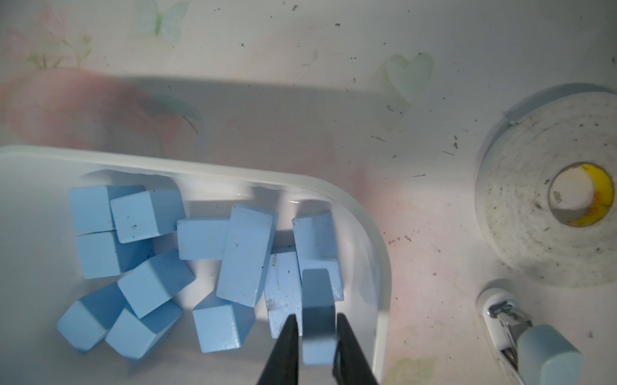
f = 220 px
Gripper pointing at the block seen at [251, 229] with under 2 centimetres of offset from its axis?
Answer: No.
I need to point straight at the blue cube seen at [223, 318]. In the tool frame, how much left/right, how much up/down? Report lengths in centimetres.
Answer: 6.2 centimetres left, 4.9 centimetres down.
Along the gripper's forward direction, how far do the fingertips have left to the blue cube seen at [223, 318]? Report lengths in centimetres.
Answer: Roughly 3.7 centimetres.
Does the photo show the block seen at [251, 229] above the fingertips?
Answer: Yes.
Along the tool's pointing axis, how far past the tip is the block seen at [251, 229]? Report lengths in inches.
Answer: Roughly 2.3 inches.
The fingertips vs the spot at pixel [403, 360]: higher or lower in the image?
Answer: Higher.
